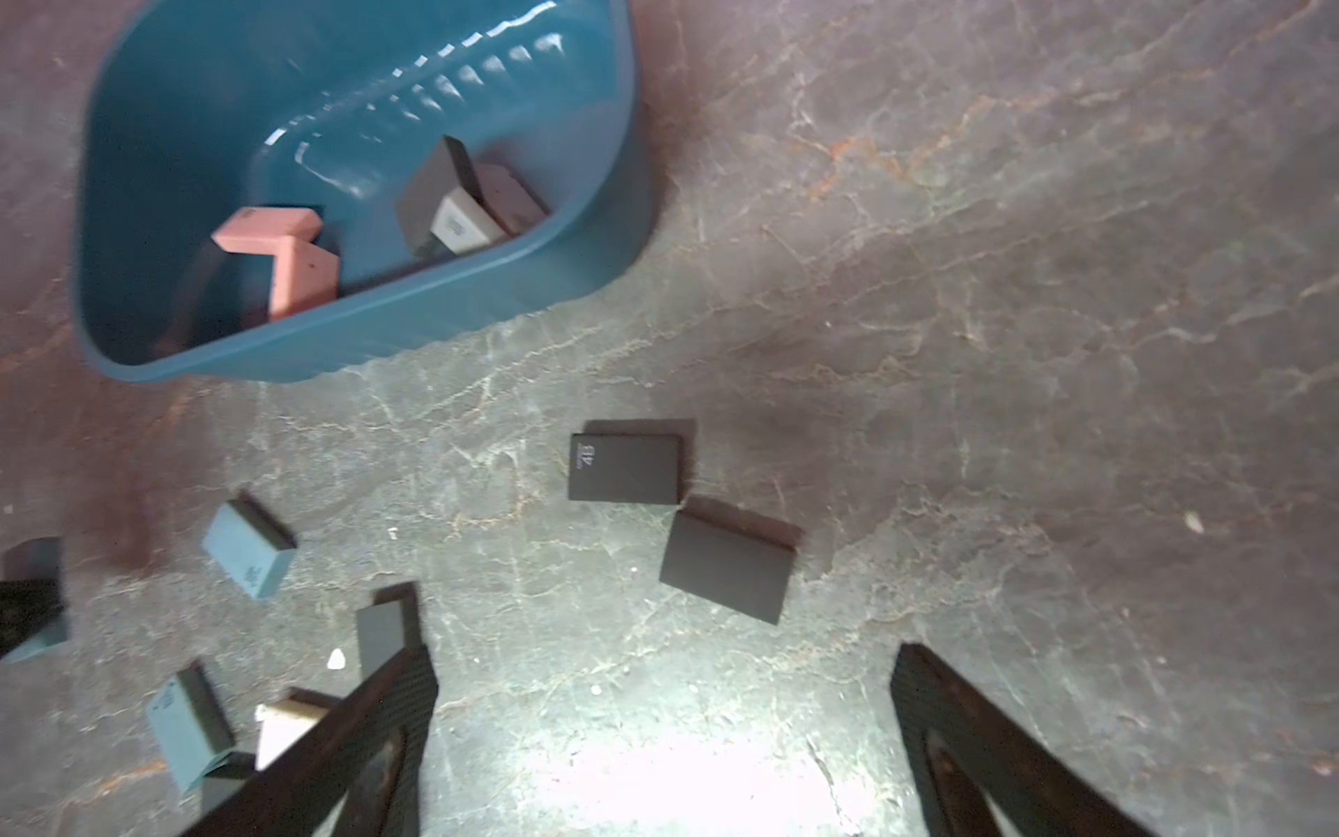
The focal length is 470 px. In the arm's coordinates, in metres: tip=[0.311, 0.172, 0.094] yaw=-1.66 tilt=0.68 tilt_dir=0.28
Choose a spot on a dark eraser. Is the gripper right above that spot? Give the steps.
Dark eraser: pixel (722, 565)
Where the gripper would land: (722, 600)
Offset right in the picture ≈ 0.000 m
Offset up in the picture ≈ 0.012 m
Picture right, in the arm's axes = (cos(yaw), sin(yaw)) = (cos(-1.66), sin(-1.66)) = (-0.089, -0.996)
Picture up, in the arm's axes = (-sin(yaw), cos(yaw)) = (0.996, -0.089)
Move = offset right * picture right + offset up * picture up = 0.000 * (-0.089, -0.996) + 0.012 * (0.996, -0.089) = (0.012, -0.001) m
Goal = tip + move = (0.311, 0.172) + (0.012, -0.001) = (0.323, 0.171) m
Length of the move = sqrt(0.012^2 + (-0.001)^2) = 0.012 m
Lined up (within 0.02 m)? 0.012 < 0.02, so yes
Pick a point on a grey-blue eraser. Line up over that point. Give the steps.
Grey-blue eraser: pixel (248, 547)
Where the gripper would land: (722, 600)
Offset right in the picture ≈ -0.225 m
Offset up in the picture ≈ 0.009 m
Picture right, in the arm's axes = (cos(yaw), sin(yaw)) = (cos(-1.66), sin(-1.66)) = (-0.089, -0.996)
Picture up, in the arm's axes = (-sin(yaw), cos(yaw)) = (0.996, -0.089)
Move = offset right * picture right + offset up * picture up = -0.225 * (-0.089, -0.996) + 0.009 * (0.996, -0.089) = (0.029, 0.223) m
Goal = tip + move = (0.311, 0.172) + (0.029, 0.223) = (0.340, 0.395) m
Length of the move = sqrt(0.029^2 + 0.223^2) = 0.225 m
Lined up before the move (within 0.02 m)? 0.225 >= 0.02, so no
